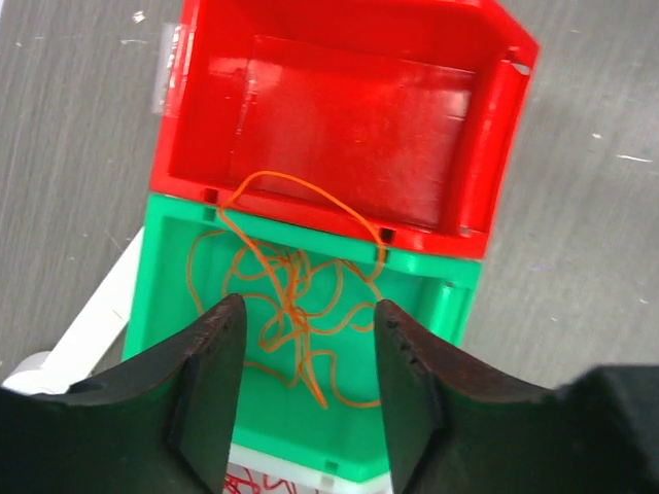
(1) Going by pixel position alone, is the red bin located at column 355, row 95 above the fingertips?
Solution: yes
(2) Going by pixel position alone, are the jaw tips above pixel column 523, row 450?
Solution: yes
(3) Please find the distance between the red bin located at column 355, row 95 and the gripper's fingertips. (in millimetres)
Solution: ~179 mm
